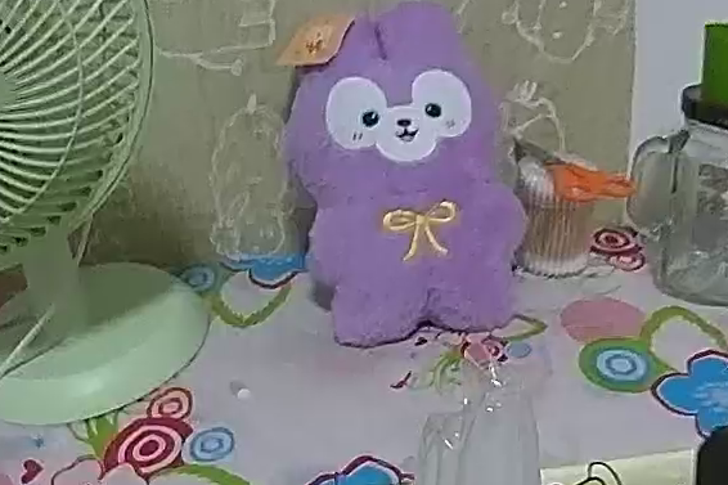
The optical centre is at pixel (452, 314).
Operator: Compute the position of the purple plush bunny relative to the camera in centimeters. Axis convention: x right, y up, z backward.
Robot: [-4.6, 13.4, -46.2]
